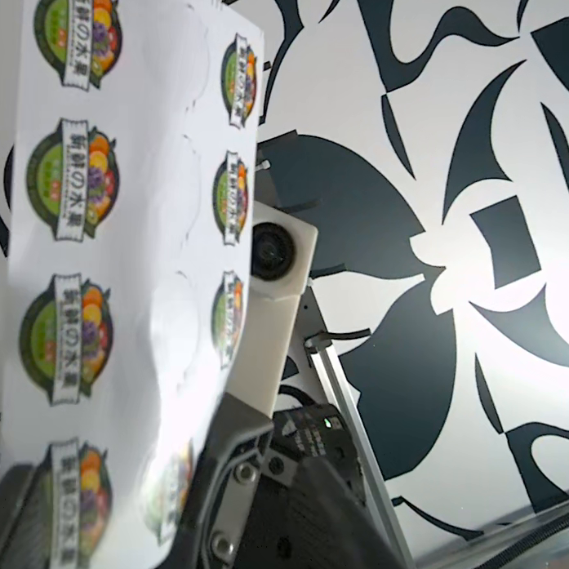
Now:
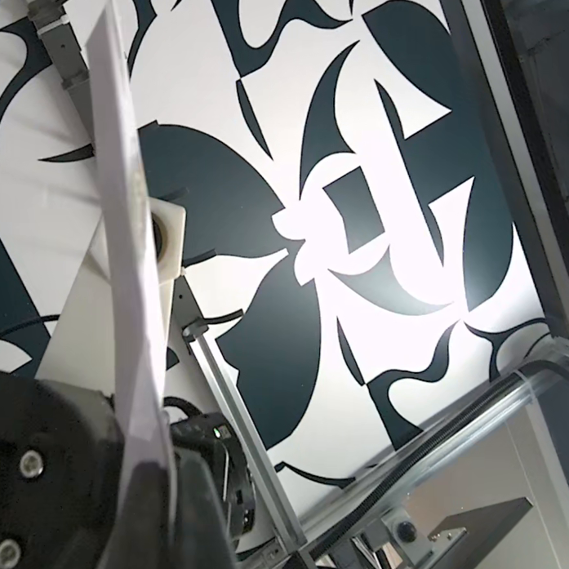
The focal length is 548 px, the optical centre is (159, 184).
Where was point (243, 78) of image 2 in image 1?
[389, 94]
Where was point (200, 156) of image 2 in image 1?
[337, 169]
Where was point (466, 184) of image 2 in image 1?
out of view
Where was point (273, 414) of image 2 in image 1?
[394, 444]
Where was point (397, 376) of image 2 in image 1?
[544, 431]
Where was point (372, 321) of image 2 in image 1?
[518, 365]
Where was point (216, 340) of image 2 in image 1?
[339, 357]
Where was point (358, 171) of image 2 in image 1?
[513, 201]
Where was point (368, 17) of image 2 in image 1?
[539, 35]
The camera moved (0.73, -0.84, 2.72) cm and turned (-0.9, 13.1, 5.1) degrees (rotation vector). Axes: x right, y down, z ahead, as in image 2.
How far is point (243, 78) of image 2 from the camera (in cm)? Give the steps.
In image 1: (389, 94)
Lens distortion: small, but non-square pixels can throw off triangulation
Depth by eye ≈ 66.1 cm
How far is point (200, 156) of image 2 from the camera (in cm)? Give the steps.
In image 1: (337, 169)
Lens distortion: small
Corrected for the turn = (337, 169) rotated by (0.9, -13.1, -5.1) degrees = (204, 152)
Parallax in x = 204 − 200 = 4 px, too small to triangulate
Depth by eye ≈ 65.7 cm
